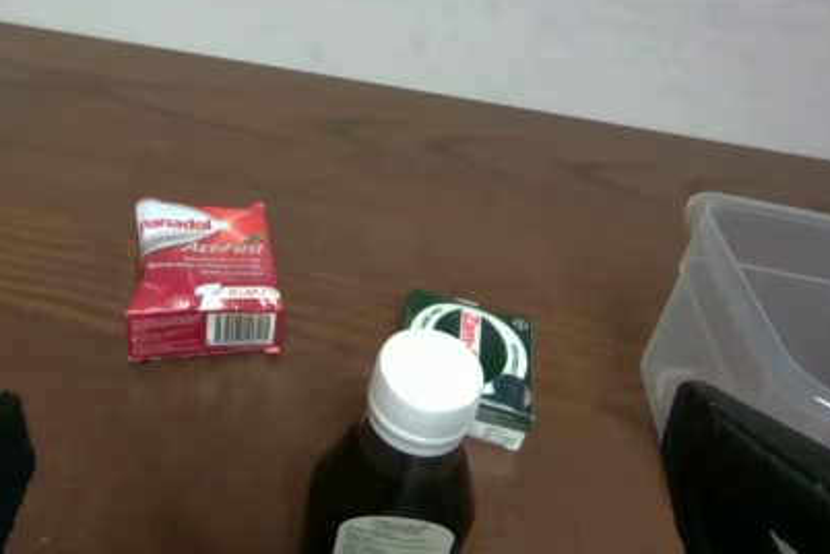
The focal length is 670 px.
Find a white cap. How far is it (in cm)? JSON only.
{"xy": [424, 389], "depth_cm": 17.5}
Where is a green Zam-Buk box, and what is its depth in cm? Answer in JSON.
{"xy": [494, 333], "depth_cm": 31.8}
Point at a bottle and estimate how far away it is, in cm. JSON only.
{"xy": [389, 488], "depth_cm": 18.7}
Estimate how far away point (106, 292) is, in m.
0.347
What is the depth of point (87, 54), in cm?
59.2
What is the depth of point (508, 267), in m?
0.410
